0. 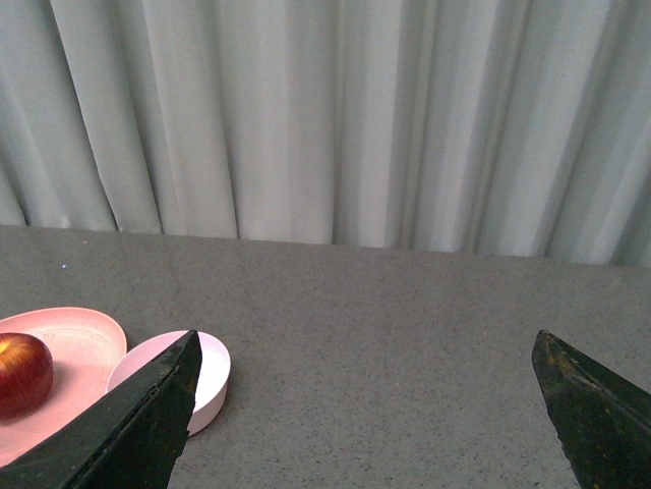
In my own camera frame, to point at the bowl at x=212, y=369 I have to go down.
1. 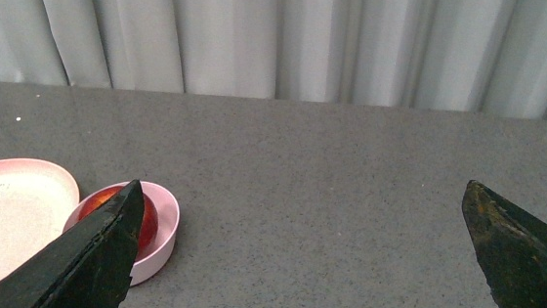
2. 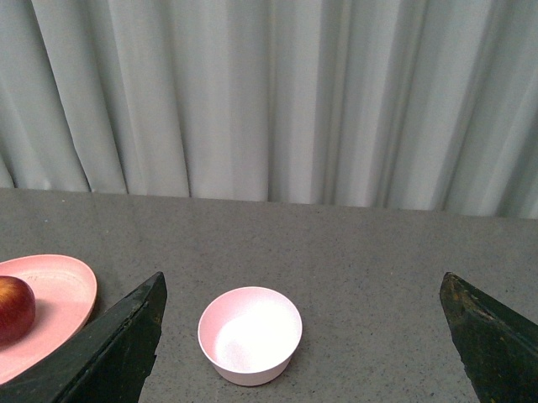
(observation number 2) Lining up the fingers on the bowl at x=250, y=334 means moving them 0.033 metres left and 0.284 metres down.
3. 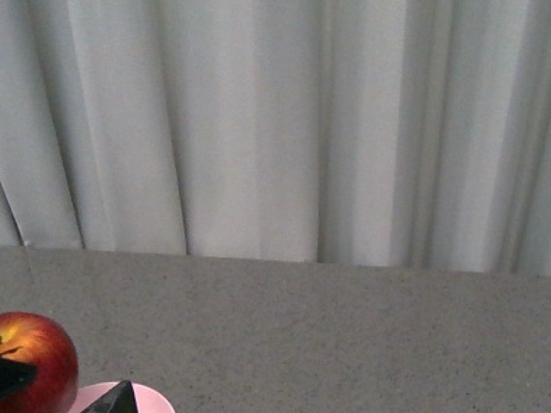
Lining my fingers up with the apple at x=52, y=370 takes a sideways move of 0.172 metres left.
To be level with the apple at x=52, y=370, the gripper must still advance 0.198 metres.
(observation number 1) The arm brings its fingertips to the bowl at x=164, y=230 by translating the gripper 0.117 metres left, 0.262 metres down and 0.220 metres forward.
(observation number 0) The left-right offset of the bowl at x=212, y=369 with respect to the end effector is 0.132 metres left.
